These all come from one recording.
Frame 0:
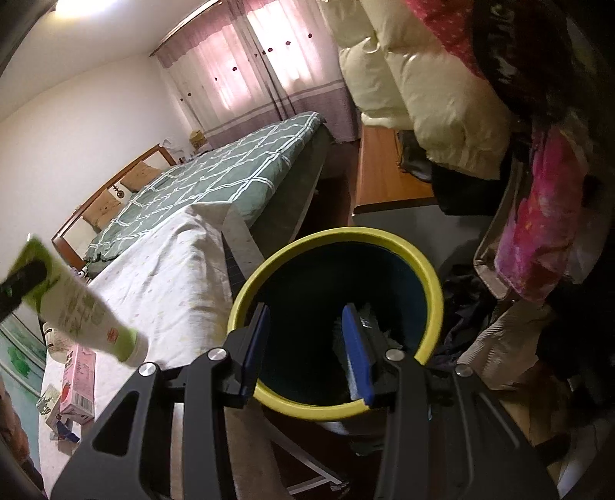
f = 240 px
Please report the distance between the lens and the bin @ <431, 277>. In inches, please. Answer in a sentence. In this image, the depth of the bin @ <431, 277> is roughly 8.1 inches.
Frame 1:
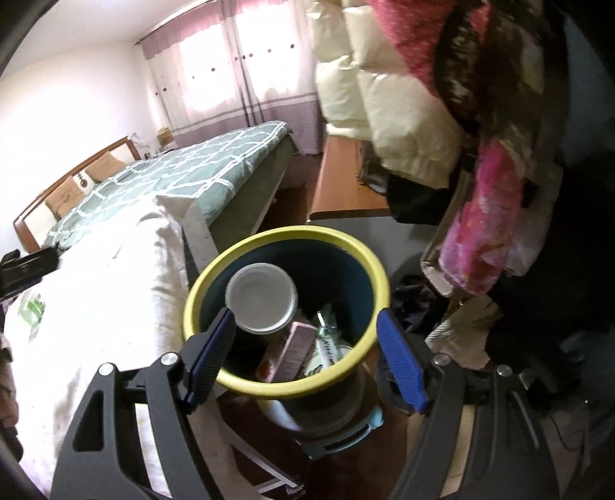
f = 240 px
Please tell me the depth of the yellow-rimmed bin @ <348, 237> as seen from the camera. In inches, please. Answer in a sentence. In this image, the depth of the yellow-rimmed bin @ <348, 237> is roughly 11.8 inches.
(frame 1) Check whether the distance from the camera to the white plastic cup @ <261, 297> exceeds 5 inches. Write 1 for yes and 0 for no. 1
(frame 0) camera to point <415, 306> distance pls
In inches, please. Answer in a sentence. In camera coordinates, point <415, 306> has a depth of 9.8 inches.
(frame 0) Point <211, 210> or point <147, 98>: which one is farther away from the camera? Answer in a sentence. Seen from the camera, of point <211, 210> and point <147, 98> the further one is point <147, 98>.
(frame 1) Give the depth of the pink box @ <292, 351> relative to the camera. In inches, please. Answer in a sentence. The distance between the lens and the pink box @ <292, 351> is 12.0 inches.
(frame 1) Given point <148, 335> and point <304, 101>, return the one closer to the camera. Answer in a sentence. Of the two, point <148, 335> and point <304, 101>, the one nearest the camera is point <148, 335>.
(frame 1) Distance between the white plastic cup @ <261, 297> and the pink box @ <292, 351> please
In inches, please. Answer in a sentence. Between the white plastic cup @ <261, 297> and the pink box @ <292, 351>, the distance is 3.4 inches.
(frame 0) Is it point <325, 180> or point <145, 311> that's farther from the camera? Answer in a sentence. From the camera's viewpoint, the farther of point <325, 180> and point <145, 311> is point <325, 180>.
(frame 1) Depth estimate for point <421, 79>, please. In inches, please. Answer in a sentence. Point <421, 79> sits 5.2 inches from the camera.
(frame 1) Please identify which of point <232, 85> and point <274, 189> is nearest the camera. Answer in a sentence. Of the two, point <232, 85> and point <274, 189>, the one nearest the camera is point <274, 189>.
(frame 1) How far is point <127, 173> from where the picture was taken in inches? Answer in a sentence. The estimated depth of point <127, 173> from the camera is 74.7 inches.
